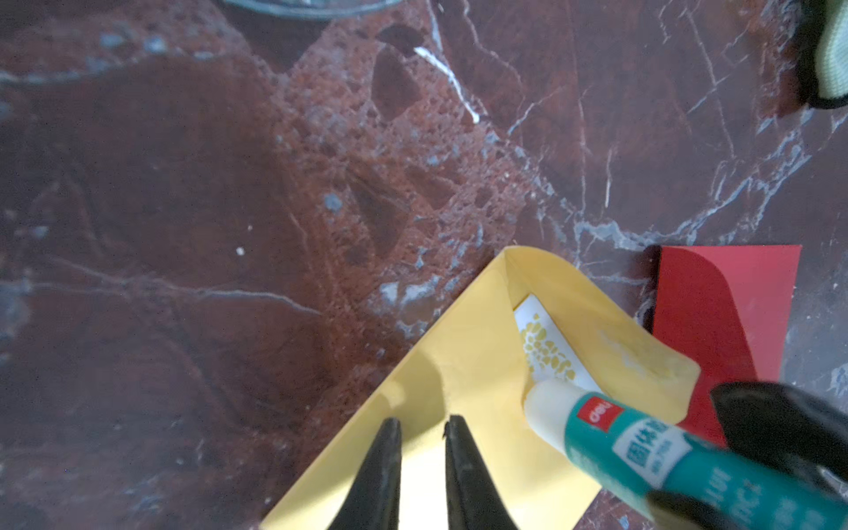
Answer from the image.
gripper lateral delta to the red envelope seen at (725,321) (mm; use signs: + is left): -120
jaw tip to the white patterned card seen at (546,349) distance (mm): 54
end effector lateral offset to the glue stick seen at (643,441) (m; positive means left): -0.054
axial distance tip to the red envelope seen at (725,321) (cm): 3.2
